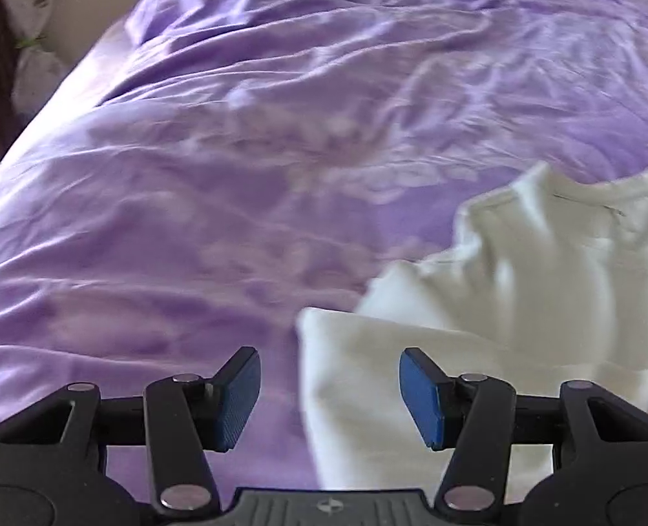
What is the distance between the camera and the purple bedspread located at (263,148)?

The camera is 40.3cm from the purple bedspread located at (263,148).

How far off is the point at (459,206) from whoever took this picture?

It's roughly 38.5cm from the lens.

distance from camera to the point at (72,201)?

The point at (72,201) sits about 31.9cm away.

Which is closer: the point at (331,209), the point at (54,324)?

The closer one is the point at (54,324).

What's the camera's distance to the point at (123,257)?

29.6cm, roughly.

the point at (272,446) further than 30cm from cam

no

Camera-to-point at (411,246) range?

The point at (411,246) sits about 35.7cm away.

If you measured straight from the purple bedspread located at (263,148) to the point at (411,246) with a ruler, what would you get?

Best guess: 15.4cm.

